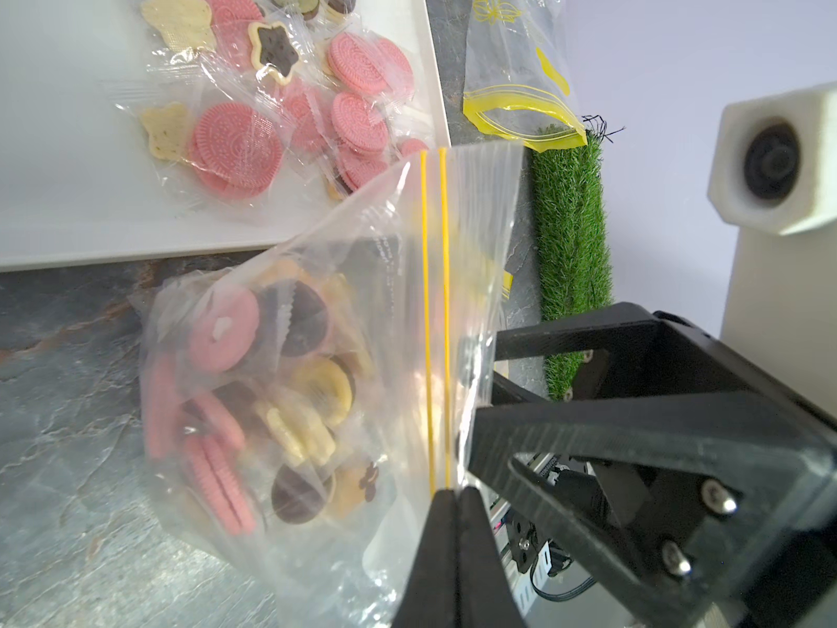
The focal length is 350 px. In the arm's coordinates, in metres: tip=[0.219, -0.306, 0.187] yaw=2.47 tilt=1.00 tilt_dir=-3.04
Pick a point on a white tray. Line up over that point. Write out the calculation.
White tray: at (55, 194)
Spot straight below the gripper: (236, 437)
Gap right in the picture ≈ -0.083 m
Gap up in the picture ≈ 0.108 m
Picture right, in the arm's axes = (cos(yaw), sin(yaw)) = (cos(2.47), sin(2.47)) = (-0.783, 0.622)
Picture up, in the arm's axes = (-sin(yaw), cos(yaw)) = (-0.622, -0.783)
Move = gap right × picture right + gap up × picture up = -0.083 × (-0.783, 0.622) + 0.108 × (-0.622, -0.783) = (-0.002, -0.136) m
Goal = tip + move = (0.219, -0.306) + (-0.002, -0.136) = (0.217, -0.442) m
Distance to move = √((-0.002)² + (-0.136)²) = 0.136 m
Lined up before the move (within 0.02 m)? 0.136 ≥ 0.02, so no
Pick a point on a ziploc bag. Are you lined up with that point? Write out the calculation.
Ziploc bag: at (519, 103)
Spot straight below the gripper: (236, 437)
Gap right in the picture ≈ 0.225 m
Gap up in the picture ≈ 0.297 m
Picture right, in the arm's axes = (cos(yaw), sin(yaw)) = (cos(2.47), sin(2.47)) = (-0.783, 0.622)
Picture up, in the arm's axes = (-sin(yaw), cos(yaw)) = (-0.622, -0.783)
Move = gap right × picture right + gap up × picture up = 0.225 × (-0.783, 0.622) + 0.297 × (-0.622, -0.783) = (-0.361, -0.093) m
Goal = tip + move = (0.219, -0.306) + (-0.361, -0.093) = (-0.142, -0.399) m
Distance to move = √((-0.361)² + (-0.093)²) = 0.373 m
Lined up (within 0.02 m)? 0.373 ≥ 0.02, so no
